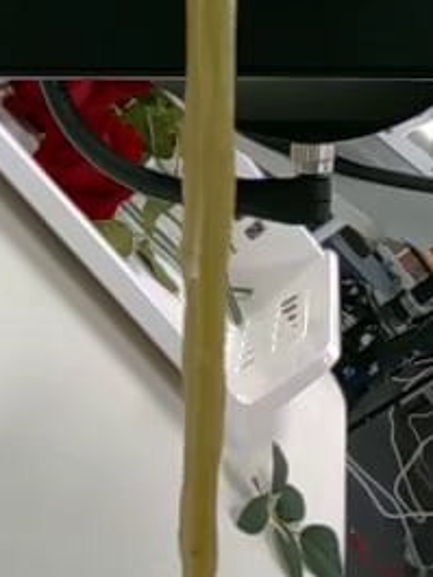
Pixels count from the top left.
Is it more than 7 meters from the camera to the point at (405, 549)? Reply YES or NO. NO
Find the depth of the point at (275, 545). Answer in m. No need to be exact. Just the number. 0.68
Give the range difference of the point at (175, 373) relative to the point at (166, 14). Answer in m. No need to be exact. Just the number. 0.61
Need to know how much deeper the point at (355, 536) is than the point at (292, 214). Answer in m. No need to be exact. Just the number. 2.65
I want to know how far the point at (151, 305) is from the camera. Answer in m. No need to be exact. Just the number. 0.66
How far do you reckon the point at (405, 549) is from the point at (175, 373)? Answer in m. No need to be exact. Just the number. 2.67
